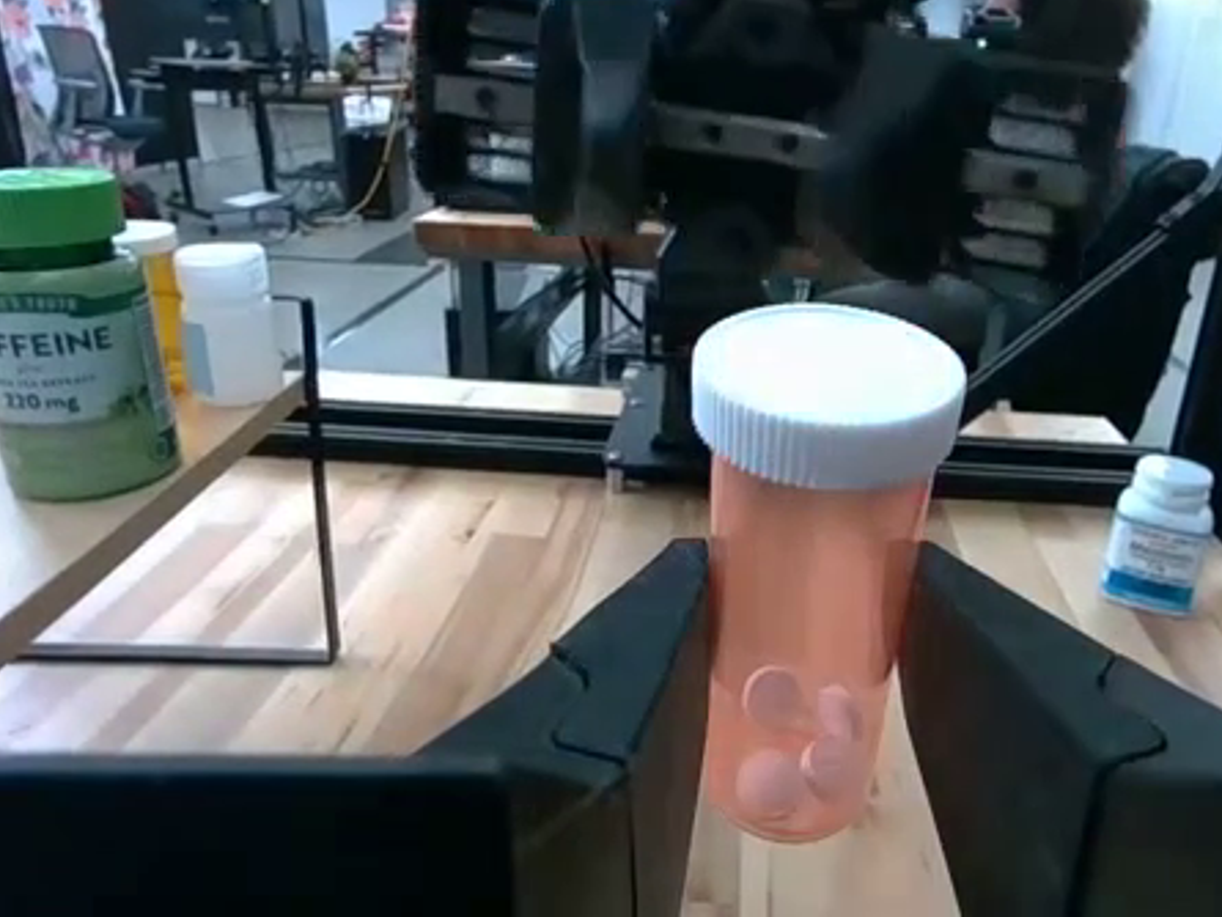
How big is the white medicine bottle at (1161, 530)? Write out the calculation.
Physical span ≈ 9.6 cm
Edge pixels: (1142, 608), (1179, 459)
Span in the image = √((1179 − 1142)² + (608 − 459)²) = 154 px
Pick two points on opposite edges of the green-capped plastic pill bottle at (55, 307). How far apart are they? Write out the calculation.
Physical span ≈ 10.0 cm
Edge pixels: (25, 172), (97, 494)
Span in the image = √((97 − 25)² + (494 − 172)²) = 330 px
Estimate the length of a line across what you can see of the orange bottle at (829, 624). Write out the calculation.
Physical span ≈ 6.2 cm
Edge pixels: (829, 306), (829, 833)
Span in the image = 833 − 306 = 527 px
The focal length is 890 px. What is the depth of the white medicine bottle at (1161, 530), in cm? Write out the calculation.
Depth = focal length × physical span / span in the image = 890 × 9.6 / 154 = 55.5 cm
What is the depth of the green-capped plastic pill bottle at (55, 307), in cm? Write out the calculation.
Depth = focal length × physical span / span in the image = 890 × 10.0 / 330 = 27.0 cm
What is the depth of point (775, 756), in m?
0.101
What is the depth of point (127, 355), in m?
0.284
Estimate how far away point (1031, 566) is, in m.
0.578
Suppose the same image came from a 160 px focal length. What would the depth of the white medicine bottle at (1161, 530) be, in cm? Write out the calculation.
Depth = focal length × physical span / span in the image = 160 × 9.6 / 154 = 10.0 cm
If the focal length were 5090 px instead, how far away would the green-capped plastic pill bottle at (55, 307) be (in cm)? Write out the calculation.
Depth = focal length × physical span / span in the image = 5090 × 10.0 / 330 = 154.2 cm
